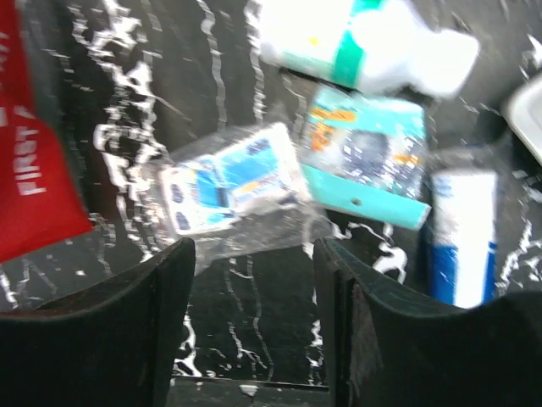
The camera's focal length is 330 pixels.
Please check if the teal tape packet at [358, 181]'s width goes beyond 4.4 cm. Write 1 for yes and 0 for no.
Answer:
1
Can you measure the red cloth at [42, 214] to the teal tape packet at [358, 181]? A rough figure will do.
Answer:
22 cm
